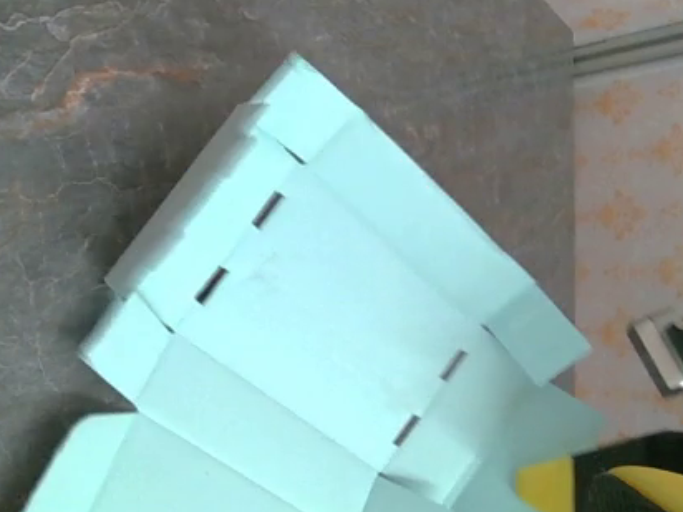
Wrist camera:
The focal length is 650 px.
Does the spot at pixel (x=332, y=88) lie beyond 100 mm of the camera? -> Yep
depth from camera for the spot at pixel (x=87, y=33)
Give it in mm. Leave out the unit. -> 270
From this vantage point, how far off is the spot at pixel (x=375, y=257) (mm)? Leave out the unit. -> 347
depth from camera for the spot at pixel (x=581, y=284)
Give it in mm. Leave out the unit. -> 839
Of the spot at pixel (x=267, y=25) and the spot at pixel (x=115, y=173), which one is farther from the camera? -> spot at pixel (x=267, y=25)
I'd like to know the distance between the spot at pixel (x=581, y=284) and the spot at pixel (x=87, y=33). Give it in mm. Leave out the unit. -> 708
How far is the spot at pixel (x=158, y=501) from me, looking through this camera (mm)? Leave out the unit. -> 285
